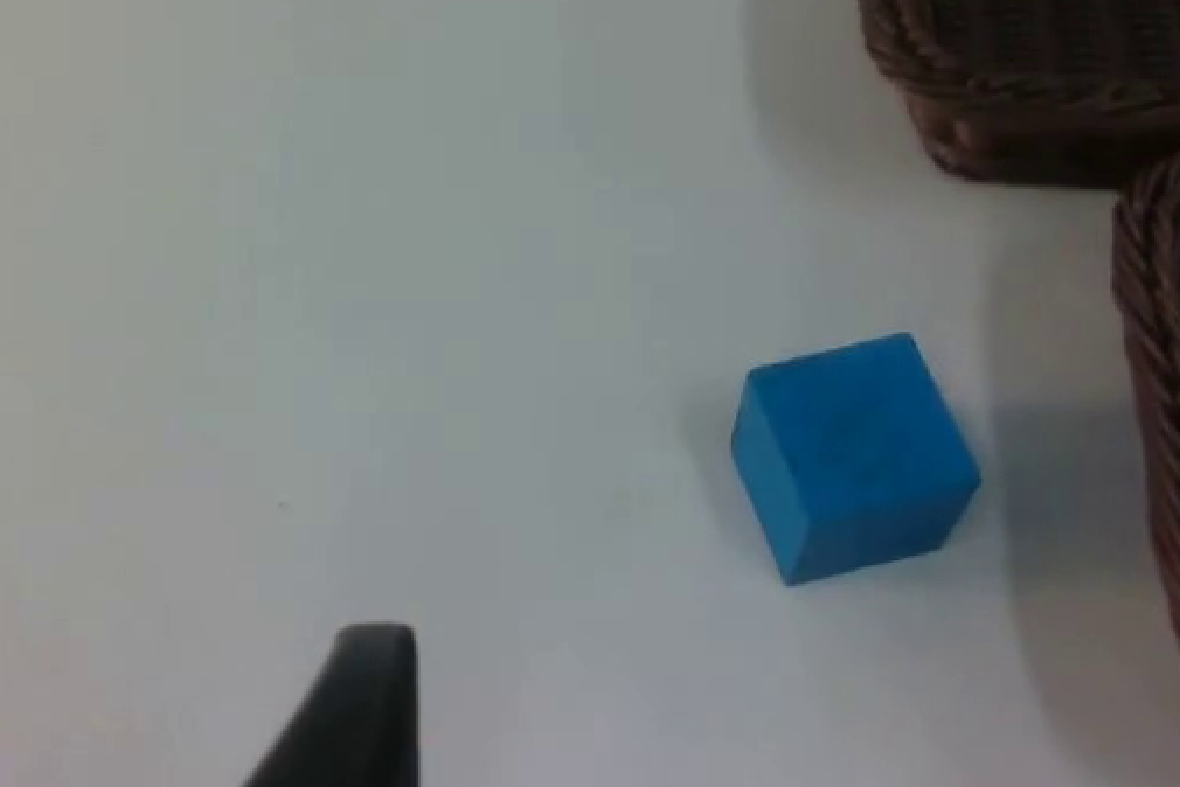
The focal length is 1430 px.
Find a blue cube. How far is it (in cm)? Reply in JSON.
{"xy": [856, 456], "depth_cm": 39.4}
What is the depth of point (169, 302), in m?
0.490
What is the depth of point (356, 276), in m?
0.493
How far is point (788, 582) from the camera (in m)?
0.423
